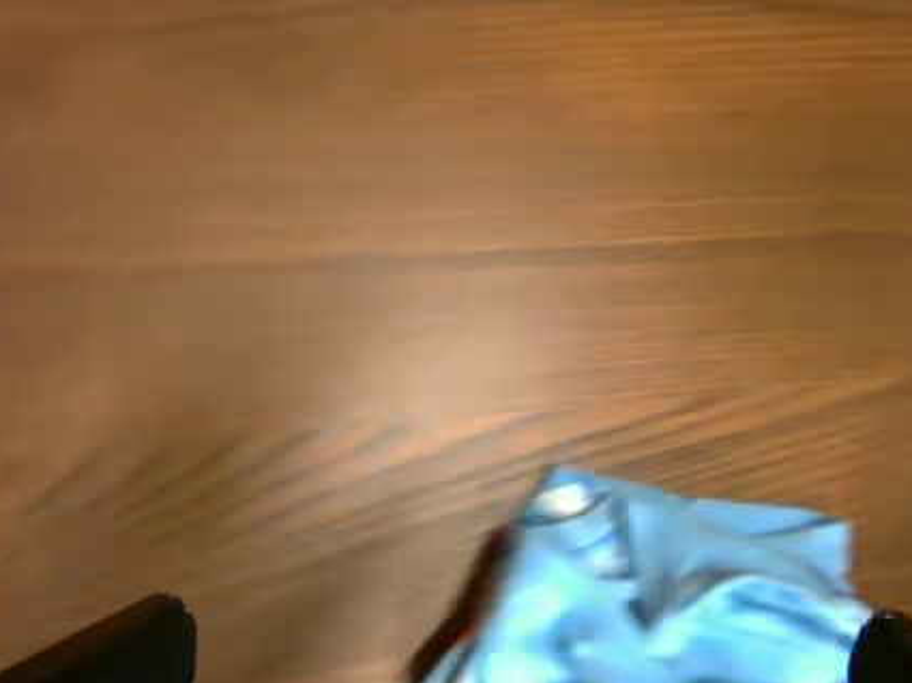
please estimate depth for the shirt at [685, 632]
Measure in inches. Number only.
14
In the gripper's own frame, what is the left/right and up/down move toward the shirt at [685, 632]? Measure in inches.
3 right, then 8 down
